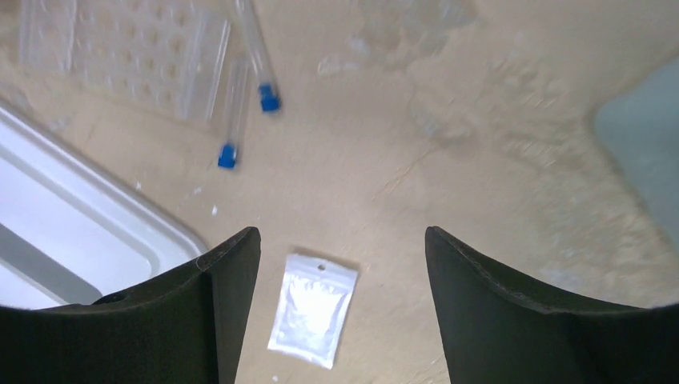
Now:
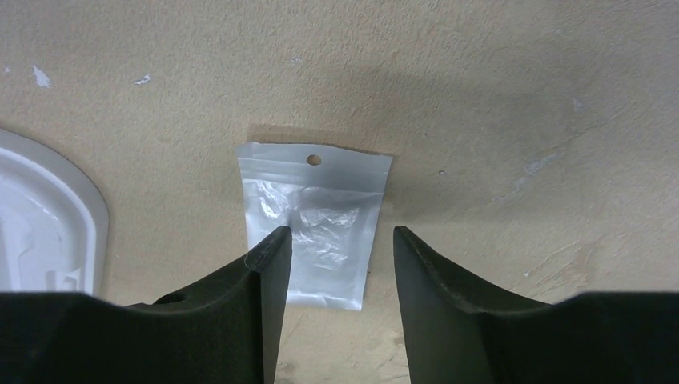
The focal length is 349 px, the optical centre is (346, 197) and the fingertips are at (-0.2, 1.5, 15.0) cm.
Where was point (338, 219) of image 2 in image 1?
[328, 302]
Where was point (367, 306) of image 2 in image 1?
[336, 368]
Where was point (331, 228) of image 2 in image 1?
[322, 307]
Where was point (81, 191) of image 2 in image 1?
[201, 251]
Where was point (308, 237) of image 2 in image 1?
[309, 310]
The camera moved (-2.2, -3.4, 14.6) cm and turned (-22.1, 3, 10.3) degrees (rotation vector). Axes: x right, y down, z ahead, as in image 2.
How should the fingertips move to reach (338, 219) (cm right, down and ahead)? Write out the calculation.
Same point in image 1: (328, 302)
Lens distortion: small
With the camera's turn undone = (328, 302) rotated by (22.1, -3, -10.3) degrees = (317, 168)
Parallax in y = 168 - 219 = -51 px
Pixels from centre = 168 - 197 = -29 px
Depth = (focal length * move down - pixels from centre * move ahead) / parallax = (349 * (-3.4) - (-29) * 14.6) / (-51) = (-1186.6 - (-423.4)) / (-51) = -763.2 / (-51) = 15.0 cm
Right of the camera = (x - centre x) * depth / focal length = (338 - 346) * 15.0 / 349 = -0.3 cm
Down from the camera = (y - centre y) * depth / focal length = (219 - 197) * 15.0 / 349 = 0.9 cm
Offset = (right, down, depth) - fingertips = (-0.3, 0.9, 15.0) - (-0.2, 1.5, 15.0) = (-0.1, -0.6, 0.0) cm
Between the fingers? yes
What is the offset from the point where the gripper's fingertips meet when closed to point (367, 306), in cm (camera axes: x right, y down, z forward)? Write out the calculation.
Same point in image 1: (336, 368)
Lens distortion: small
With the camera's turn undone = (336, 368) rotated by (22.1, -3, -10.3) degrees = (336, 223)
Parallax in y = 223 - 306 = -83 px
Pixels from centre = 223 - 197 = 26 px
Depth = (focal length * move down - pixels from centre * move ahead) / parallax = (349 * (-3.4) - 26 * 14.6) / (-83) = (-1186.6 - 379.6) / (-83) = -1566.2 / (-83) = 18.9 cm
Right of the camera = (x - centre x) * depth / focal length = (367 - 346) * 18.9 / 349 = 1.1 cm
Down from the camera = (y - centre y) * depth / focal length = (306 - 197) * 18.9 / 349 = 5.9 cm
Offset = (right, down, depth) - fingertips = (1.1, 5.9, 18.9) - (-0.2, 1.5, 15.0) = (1.3, 4.4, 3.9) cm
Between the fingers? no
